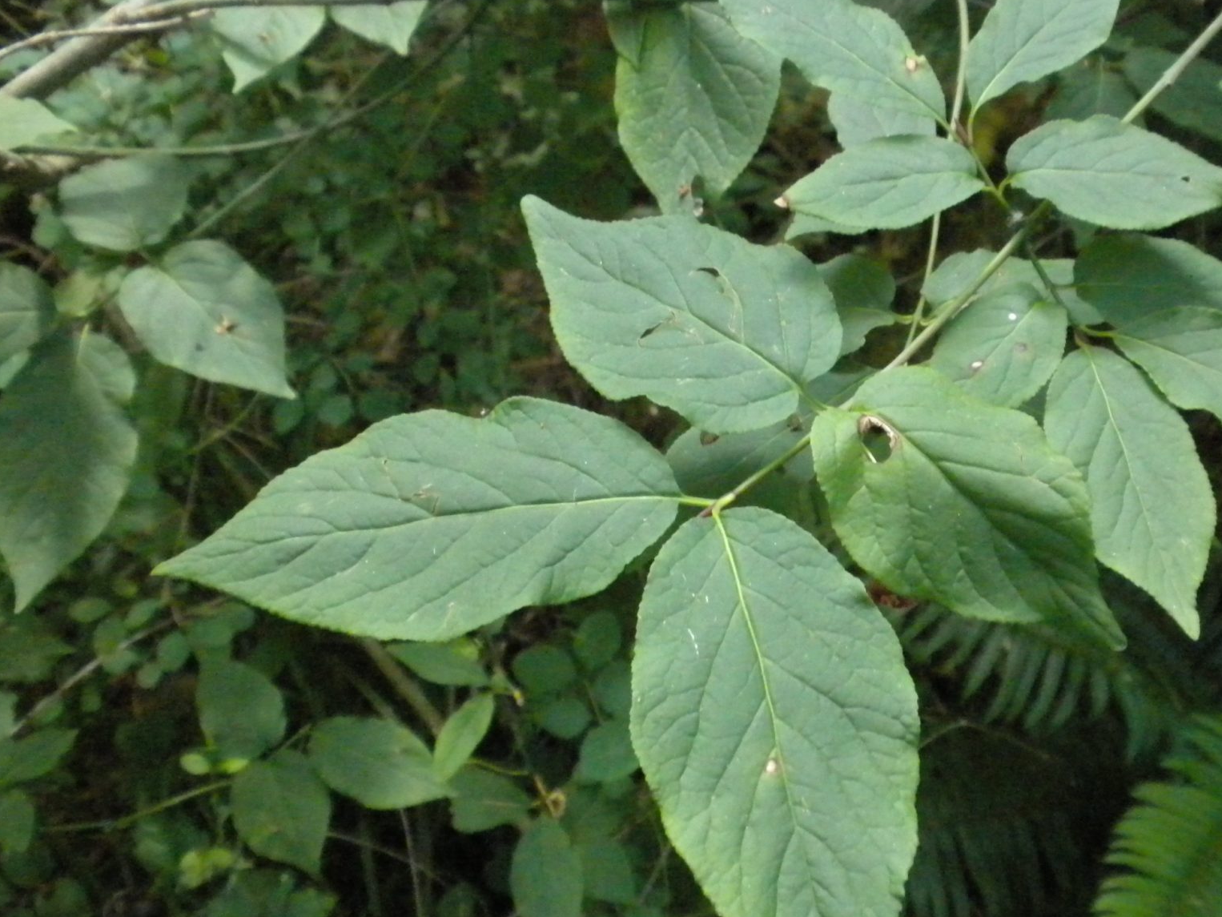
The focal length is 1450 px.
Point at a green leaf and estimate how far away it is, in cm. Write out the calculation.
Location: (442, 522)
Endpoints: (157, 571), (673, 483)
Size in pixels = sqrt((673 - 157)**2 + (571 - 483)**2) = 523 px
True size ~ 9.3 cm
Depth = focal length * true size / size in pixels = 1450 * 9.3 / 523 = 25.8 cm
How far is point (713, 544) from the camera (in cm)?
26.7
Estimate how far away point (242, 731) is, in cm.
48.6
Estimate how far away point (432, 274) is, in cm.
60.8
